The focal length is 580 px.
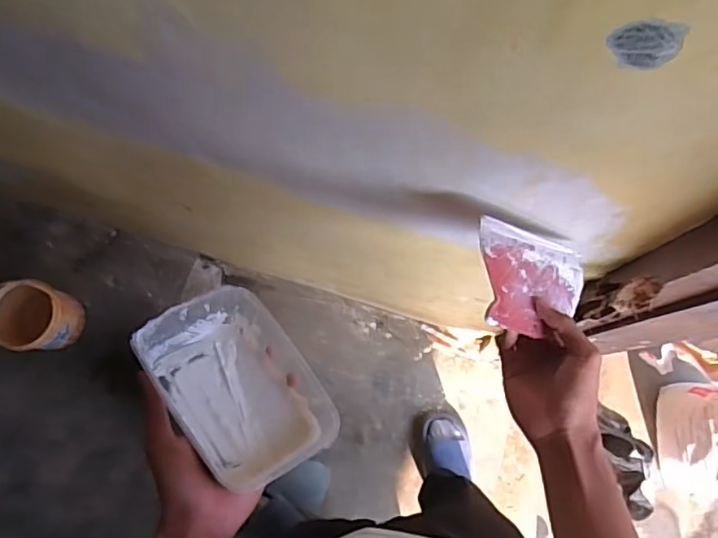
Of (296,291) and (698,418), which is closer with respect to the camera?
(698,418)

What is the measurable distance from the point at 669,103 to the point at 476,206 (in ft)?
0.821

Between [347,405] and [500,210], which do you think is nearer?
[500,210]

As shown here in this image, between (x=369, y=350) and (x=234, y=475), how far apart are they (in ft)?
3.125

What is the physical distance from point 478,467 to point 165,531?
1041mm

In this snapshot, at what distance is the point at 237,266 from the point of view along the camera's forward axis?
1.436 m

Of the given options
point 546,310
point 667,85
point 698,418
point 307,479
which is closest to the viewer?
point 667,85

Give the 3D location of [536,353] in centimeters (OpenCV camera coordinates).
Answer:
(15.9, 7.6, 51.6)

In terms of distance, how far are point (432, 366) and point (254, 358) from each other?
2.966ft

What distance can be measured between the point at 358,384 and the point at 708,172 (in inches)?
42.48

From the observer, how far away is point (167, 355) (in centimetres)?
53.0

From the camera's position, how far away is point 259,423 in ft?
1.728

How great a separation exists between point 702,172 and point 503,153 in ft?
0.454

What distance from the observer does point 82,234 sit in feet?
5.030

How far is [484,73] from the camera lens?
13.95 inches

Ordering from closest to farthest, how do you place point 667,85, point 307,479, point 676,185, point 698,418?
point 667,85, point 676,185, point 698,418, point 307,479

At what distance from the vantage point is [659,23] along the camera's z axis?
27.0 cm

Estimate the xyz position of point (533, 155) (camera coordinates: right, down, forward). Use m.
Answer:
(0.133, -0.087, 0.442)

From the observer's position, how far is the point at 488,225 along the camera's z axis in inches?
20.80

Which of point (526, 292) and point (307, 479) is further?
point (307, 479)

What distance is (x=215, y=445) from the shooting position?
49.9 centimetres

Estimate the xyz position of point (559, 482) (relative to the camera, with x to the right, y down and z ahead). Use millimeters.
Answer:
(163, 174, 469)

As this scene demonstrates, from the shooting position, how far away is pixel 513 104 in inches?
14.92
